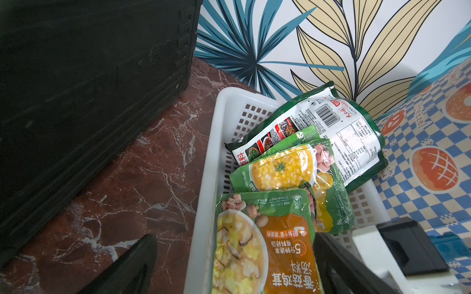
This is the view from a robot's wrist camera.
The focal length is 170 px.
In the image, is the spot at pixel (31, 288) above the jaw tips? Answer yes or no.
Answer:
no
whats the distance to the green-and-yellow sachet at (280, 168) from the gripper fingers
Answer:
16.3 cm
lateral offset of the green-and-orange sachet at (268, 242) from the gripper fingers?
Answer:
right: 4.0 cm
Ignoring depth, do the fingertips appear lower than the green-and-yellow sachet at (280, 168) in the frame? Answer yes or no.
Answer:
yes
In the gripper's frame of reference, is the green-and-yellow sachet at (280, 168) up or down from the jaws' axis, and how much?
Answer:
down: 4.9 cm
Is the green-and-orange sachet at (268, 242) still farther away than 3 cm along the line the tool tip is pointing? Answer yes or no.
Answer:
yes
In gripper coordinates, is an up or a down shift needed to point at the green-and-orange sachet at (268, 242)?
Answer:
down
